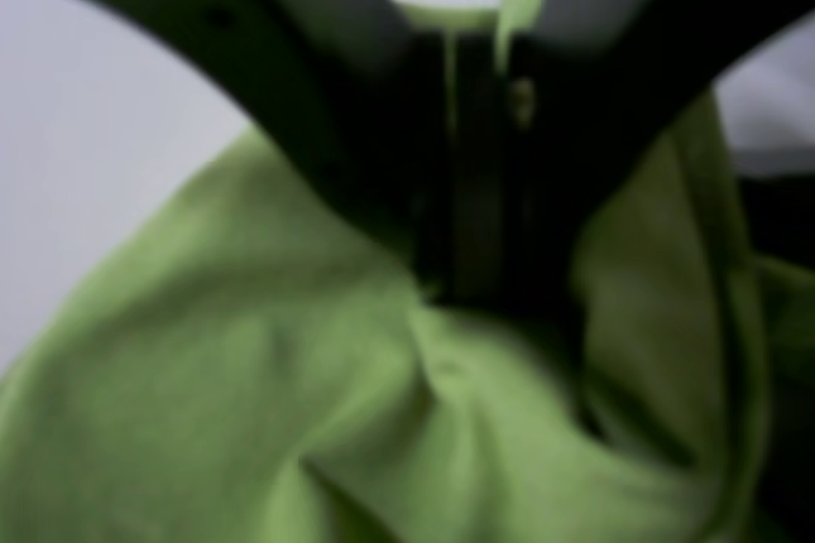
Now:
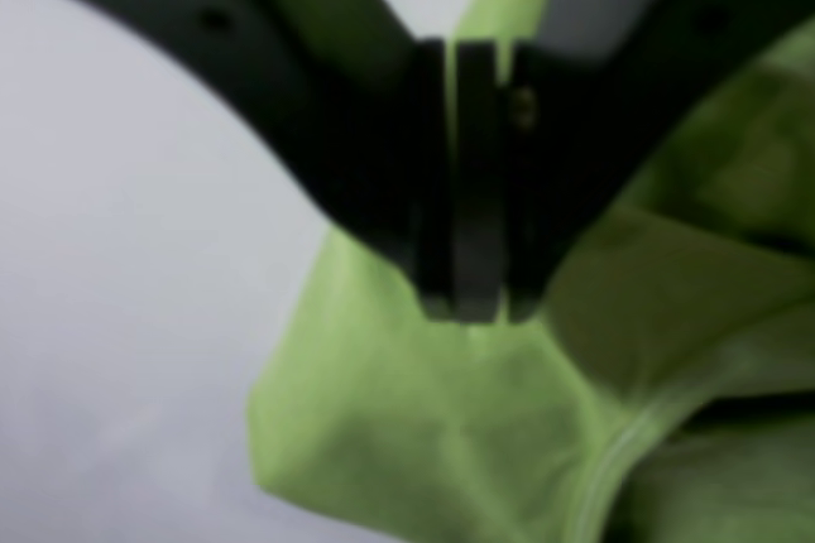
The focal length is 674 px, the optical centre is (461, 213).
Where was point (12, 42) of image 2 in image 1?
out of view
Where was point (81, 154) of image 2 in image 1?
out of view
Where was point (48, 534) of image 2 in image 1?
out of view
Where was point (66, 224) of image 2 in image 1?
out of view
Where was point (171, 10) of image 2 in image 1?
on the gripper
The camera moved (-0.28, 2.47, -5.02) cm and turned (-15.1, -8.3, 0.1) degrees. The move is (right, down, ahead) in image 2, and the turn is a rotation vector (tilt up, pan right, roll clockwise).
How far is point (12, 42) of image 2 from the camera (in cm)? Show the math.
In image 1: out of view, so can't triangulate
Estimated depth ~ 19.6 cm
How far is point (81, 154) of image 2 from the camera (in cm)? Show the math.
In image 1: out of view, so can't triangulate
Estimated depth ~ 20.5 cm
